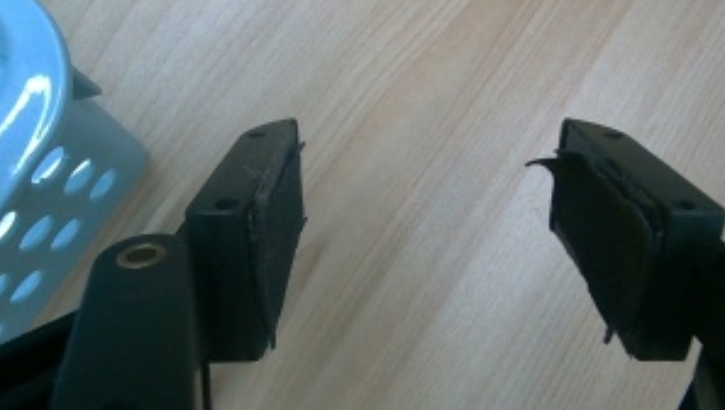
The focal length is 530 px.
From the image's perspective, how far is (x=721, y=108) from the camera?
182 millimetres

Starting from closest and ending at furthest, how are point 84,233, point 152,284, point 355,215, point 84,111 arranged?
point 152,284, point 84,111, point 84,233, point 355,215

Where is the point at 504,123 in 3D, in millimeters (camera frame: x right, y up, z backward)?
(47, 27, -173)

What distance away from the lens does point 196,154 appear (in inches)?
6.44

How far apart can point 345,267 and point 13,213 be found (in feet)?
0.284

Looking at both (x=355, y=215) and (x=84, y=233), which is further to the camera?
(x=355, y=215)

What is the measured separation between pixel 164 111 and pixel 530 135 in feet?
0.385

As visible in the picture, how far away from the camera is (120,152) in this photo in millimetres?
138

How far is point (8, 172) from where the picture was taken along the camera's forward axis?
7.8 centimetres

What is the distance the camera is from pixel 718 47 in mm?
184

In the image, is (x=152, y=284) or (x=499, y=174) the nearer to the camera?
(x=152, y=284)

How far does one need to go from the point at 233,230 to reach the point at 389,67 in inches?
4.29

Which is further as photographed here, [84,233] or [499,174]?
[499,174]

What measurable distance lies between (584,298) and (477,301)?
0.036 metres

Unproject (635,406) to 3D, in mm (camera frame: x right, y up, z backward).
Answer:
(88, -65, -168)

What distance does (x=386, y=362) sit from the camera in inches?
6.40

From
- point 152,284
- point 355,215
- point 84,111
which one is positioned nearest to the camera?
point 152,284

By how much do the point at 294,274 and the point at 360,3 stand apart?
9.1cm

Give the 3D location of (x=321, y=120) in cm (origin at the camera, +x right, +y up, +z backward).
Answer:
(-1.3, 2.7, -16.8)

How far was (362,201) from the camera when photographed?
0.167 metres

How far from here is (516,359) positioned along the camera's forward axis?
0.546ft

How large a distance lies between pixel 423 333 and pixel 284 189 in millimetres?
87

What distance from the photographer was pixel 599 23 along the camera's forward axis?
0.593 feet
